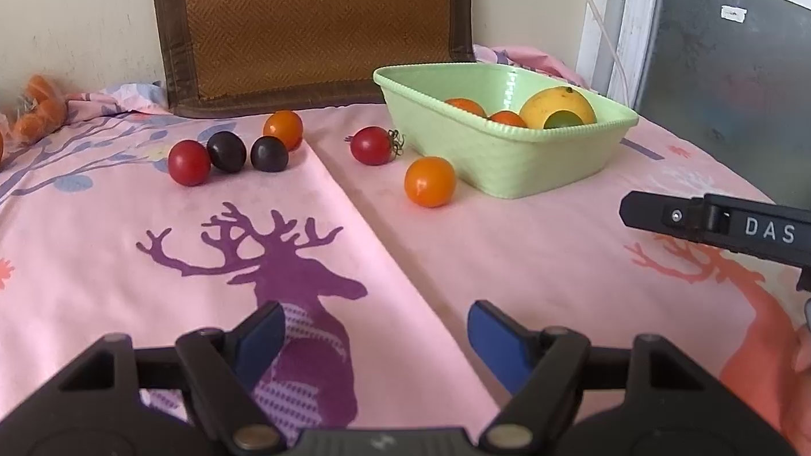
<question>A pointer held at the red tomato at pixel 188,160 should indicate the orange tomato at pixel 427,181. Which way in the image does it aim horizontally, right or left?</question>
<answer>right</answer>
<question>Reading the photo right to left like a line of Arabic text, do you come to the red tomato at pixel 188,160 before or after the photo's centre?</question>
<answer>after</answer>
